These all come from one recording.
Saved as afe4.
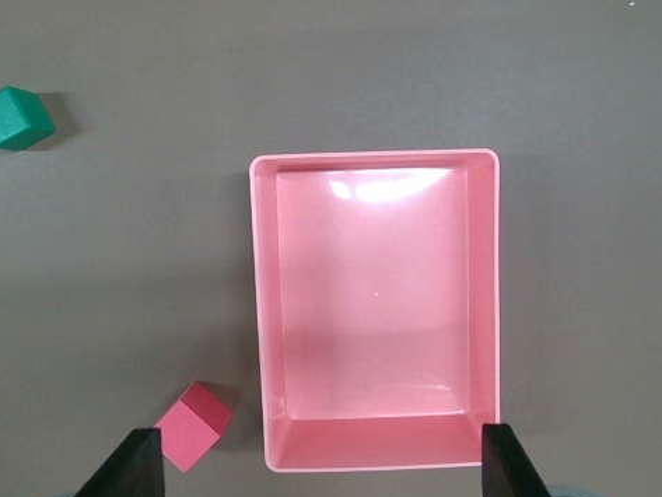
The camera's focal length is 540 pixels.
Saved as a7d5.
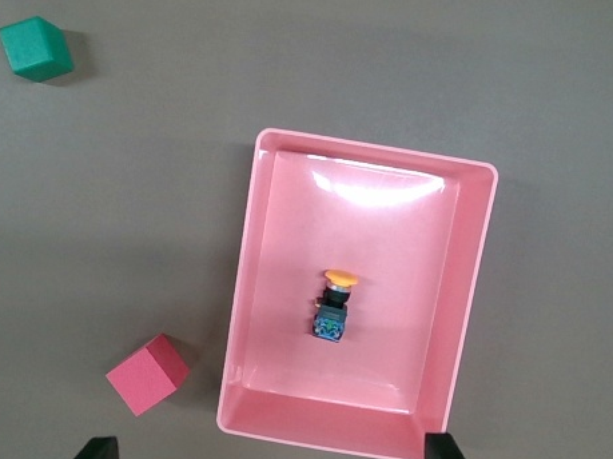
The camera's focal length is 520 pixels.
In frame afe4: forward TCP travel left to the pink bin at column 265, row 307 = 15.2 inches
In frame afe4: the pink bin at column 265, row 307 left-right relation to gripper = left
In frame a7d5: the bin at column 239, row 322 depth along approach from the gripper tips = 15.8 inches
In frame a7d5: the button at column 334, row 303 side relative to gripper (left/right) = right
